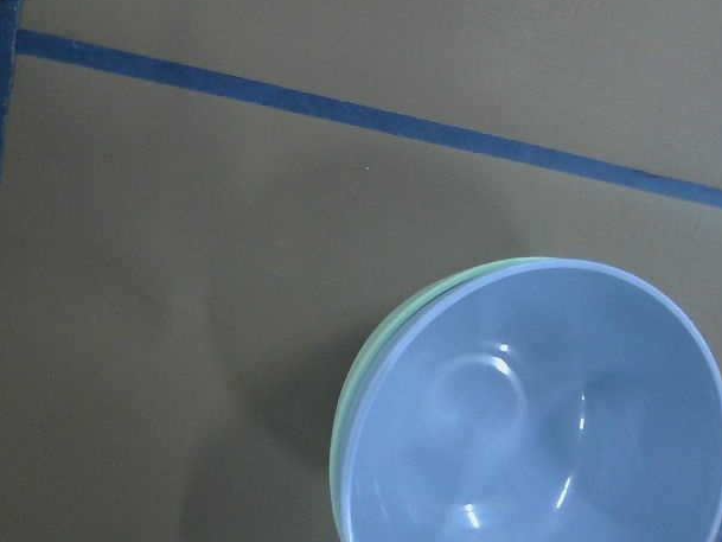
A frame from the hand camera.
Find the distance between the spot at 485,389 and the camera. (in inches) Answer: about 9.9 inches
Distance between the spot at 228,38 and the spot at 435,393 please
(in inches) Answer: about 7.0 inches
The spot at 228,38 closer than 20 inches to the lens? Reply YES or NO. Answer: YES
Distance of the spot at 199,186 from the lens (inches)? Answer: about 9.3 inches
The spot at 556,407 is how far from the camera (inches)? Answer: about 10.1 inches
